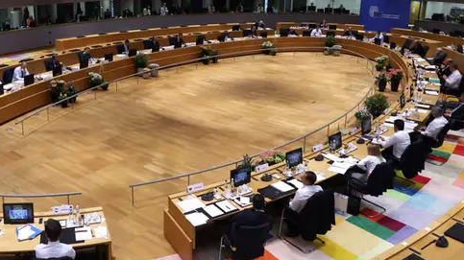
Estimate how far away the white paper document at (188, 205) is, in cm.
629.3
